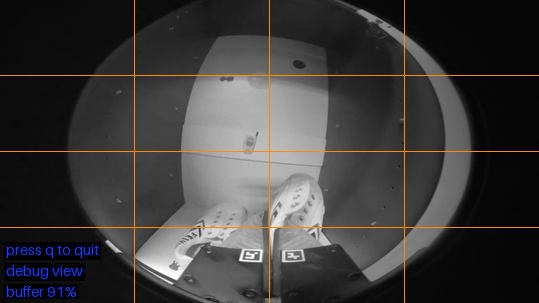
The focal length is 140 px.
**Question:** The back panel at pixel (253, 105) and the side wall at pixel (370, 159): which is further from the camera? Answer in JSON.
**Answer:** {"estimate": "back panel"}

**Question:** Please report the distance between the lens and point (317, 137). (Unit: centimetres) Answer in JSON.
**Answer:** {"estimate_cm": 30.9}

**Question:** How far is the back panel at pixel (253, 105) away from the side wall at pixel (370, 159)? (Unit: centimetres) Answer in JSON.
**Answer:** {"estimate_cm": 25.9}

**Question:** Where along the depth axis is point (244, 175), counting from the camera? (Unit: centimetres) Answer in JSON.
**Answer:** {"estimate_cm": 30.0}

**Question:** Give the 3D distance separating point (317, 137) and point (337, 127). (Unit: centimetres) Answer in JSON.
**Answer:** {"estimate_cm": 6.0}

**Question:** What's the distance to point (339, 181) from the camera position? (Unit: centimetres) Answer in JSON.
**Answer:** {"estimate_cm": 23.7}

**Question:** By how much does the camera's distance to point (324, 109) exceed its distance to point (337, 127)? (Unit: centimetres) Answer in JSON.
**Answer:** {"estimate_cm": 4.1}

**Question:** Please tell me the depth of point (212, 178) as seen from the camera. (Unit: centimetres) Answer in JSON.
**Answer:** {"estimate_cm": 29.3}

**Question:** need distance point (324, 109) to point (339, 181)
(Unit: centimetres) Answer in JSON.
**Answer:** {"estimate_cm": 19.9}

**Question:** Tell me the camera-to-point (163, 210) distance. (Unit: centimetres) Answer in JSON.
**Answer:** {"estimate_cm": 19.3}

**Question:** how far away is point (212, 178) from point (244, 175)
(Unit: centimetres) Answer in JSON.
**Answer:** {"estimate_cm": 7.7}

